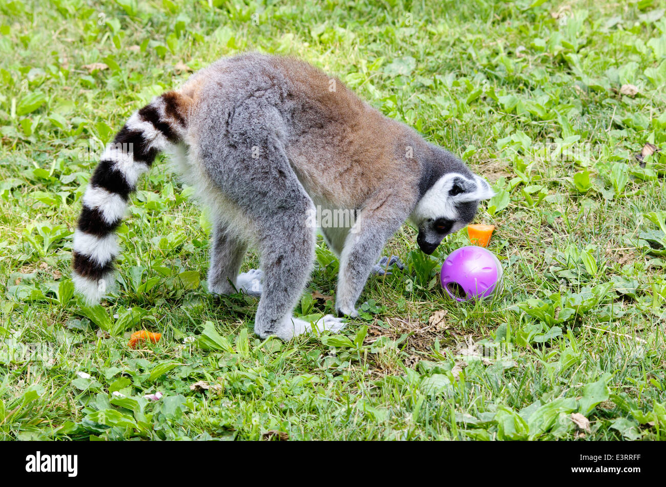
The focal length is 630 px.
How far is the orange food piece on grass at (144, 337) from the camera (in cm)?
377.3
